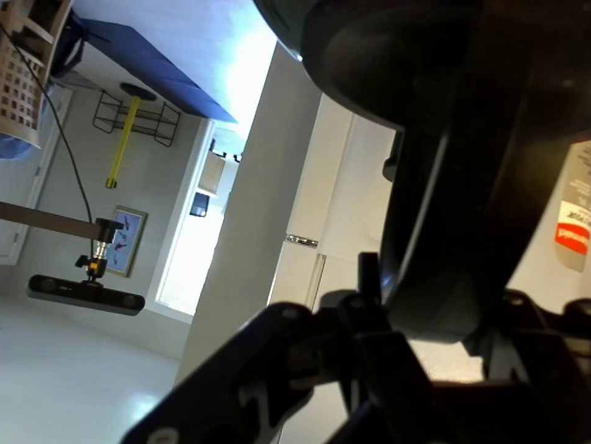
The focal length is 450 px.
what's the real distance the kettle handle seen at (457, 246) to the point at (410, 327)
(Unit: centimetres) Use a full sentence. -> In the real scene, the kettle handle seen at (457, 246) and the point at (410, 327) are separated by 3 centimetres, point to point.
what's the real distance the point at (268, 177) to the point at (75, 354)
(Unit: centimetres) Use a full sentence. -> In the real scene, the point at (268, 177) and the point at (75, 354) are separated by 340 centimetres, point to point.
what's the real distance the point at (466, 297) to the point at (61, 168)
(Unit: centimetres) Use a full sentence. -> In the real scene, the point at (466, 297) and the point at (61, 168) are separated by 628 centimetres, point to point.
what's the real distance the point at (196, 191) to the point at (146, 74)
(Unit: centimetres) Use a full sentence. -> In the real scene, the point at (196, 191) and the point at (146, 74) are separated by 165 centimetres, point to point.
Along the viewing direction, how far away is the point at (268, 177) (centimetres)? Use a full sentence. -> The camera depth at the point at (268, 177) is 155 centimetres.
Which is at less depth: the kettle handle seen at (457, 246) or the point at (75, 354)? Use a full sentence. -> Checking the kettle handle seen at (457, 246) against the point at (75, 354), the one with less depth is the kettle handle seen at (457, 246).
